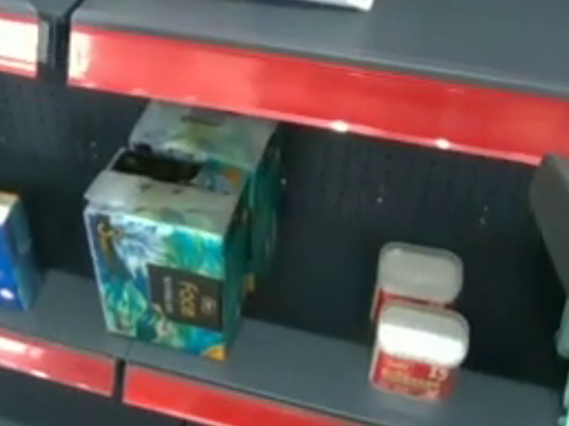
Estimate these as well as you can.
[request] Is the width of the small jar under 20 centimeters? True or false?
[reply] true
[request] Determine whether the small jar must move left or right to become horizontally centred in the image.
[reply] left
